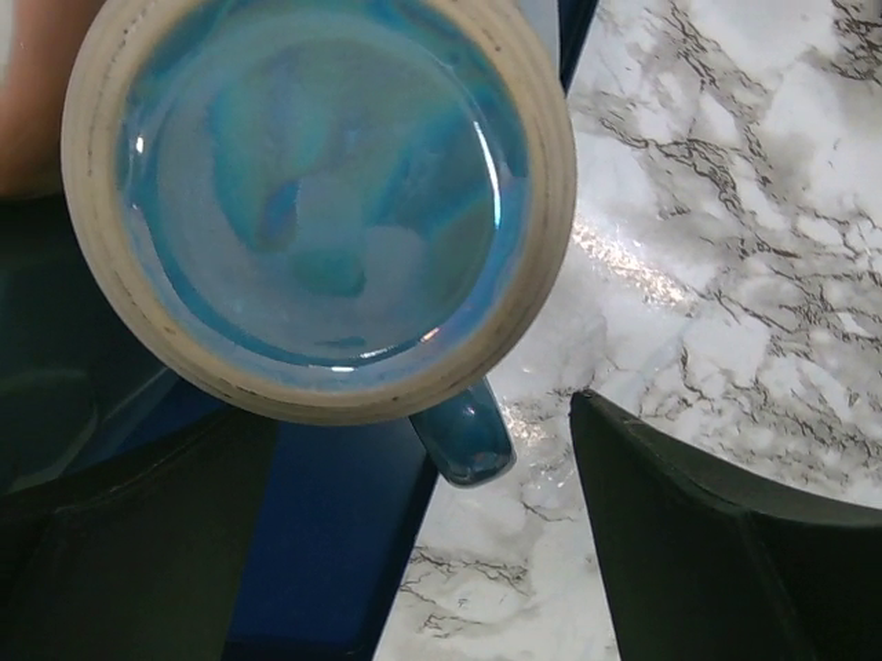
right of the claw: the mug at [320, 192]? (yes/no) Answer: No
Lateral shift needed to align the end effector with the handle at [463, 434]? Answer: Right 11 millimetres
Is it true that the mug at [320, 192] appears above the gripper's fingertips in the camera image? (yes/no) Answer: Yes
